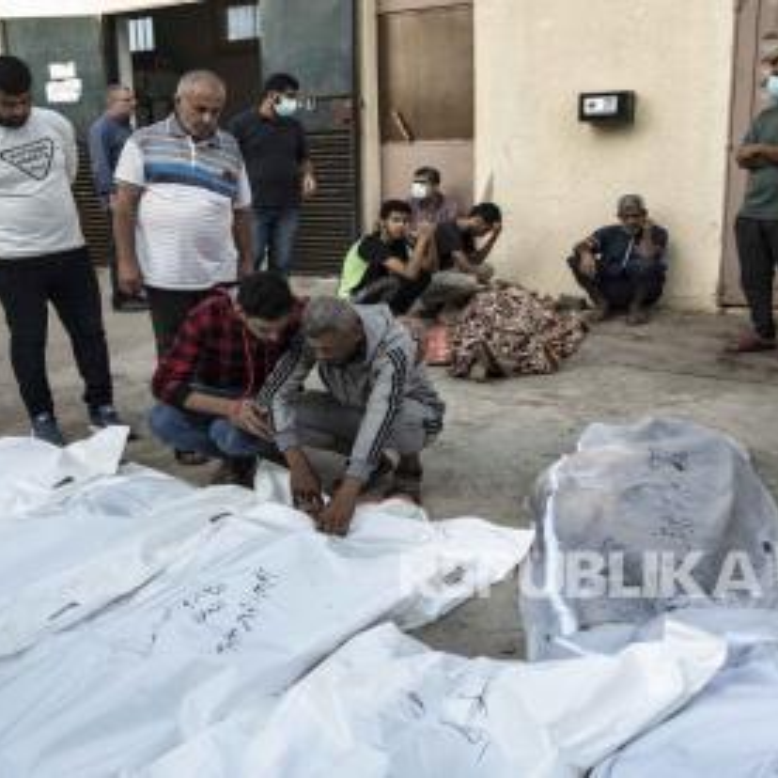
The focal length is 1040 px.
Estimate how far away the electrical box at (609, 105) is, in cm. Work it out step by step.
Endpoints: (577, 107), (635, 107)
Actual span: about 31.9 cm
Span in pixels = 635 - 577 = 58 px
Distance from the camera = focal length * actual span / span in pixels = 1040 * 31.9 / 58 = 572.0 cm
